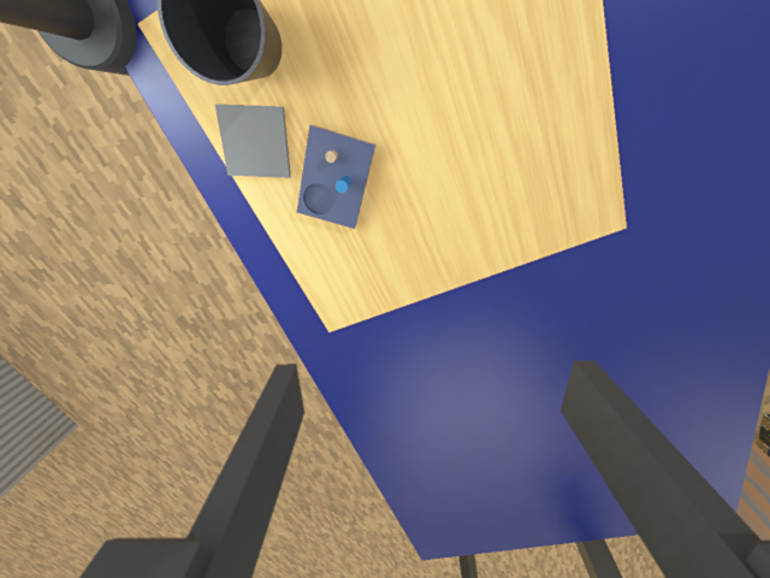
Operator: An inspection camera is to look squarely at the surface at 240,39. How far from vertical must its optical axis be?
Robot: around 0°
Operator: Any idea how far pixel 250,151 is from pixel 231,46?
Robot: around 9.7 cm
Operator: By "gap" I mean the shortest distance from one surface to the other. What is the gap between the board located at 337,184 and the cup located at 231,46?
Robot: around 5.8 cm
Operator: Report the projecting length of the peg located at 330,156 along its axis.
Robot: around 1.4 cm
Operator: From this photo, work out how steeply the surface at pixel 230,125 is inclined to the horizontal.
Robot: around 0°
